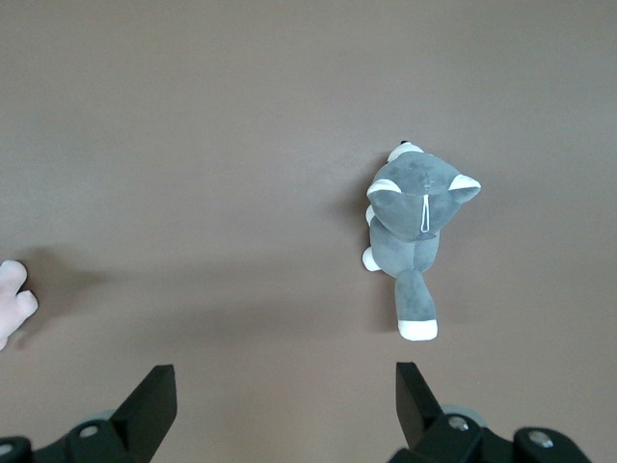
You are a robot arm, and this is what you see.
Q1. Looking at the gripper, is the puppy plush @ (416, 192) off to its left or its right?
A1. right

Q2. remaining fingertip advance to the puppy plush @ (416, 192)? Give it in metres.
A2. 0.295 metres

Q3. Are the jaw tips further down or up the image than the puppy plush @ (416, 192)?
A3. down

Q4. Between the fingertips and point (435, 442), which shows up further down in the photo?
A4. point (435, 442)

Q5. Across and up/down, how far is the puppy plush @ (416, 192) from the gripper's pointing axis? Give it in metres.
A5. right by 0.141 metres, up by 0.075 metres

